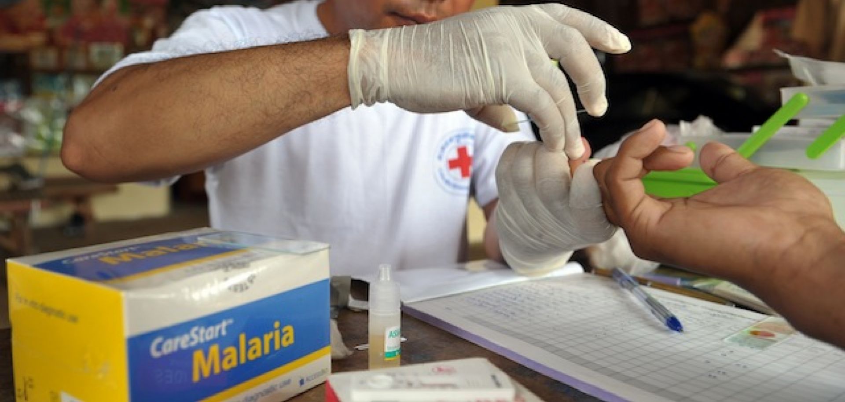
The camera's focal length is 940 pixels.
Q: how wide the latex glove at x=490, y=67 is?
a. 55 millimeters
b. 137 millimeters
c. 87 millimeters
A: c.
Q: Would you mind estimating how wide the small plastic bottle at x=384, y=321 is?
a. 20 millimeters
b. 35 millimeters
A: a.
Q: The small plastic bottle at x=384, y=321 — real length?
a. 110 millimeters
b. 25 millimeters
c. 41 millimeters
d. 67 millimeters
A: d.
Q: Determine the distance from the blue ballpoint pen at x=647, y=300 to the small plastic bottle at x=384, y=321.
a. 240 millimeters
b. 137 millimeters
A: a.
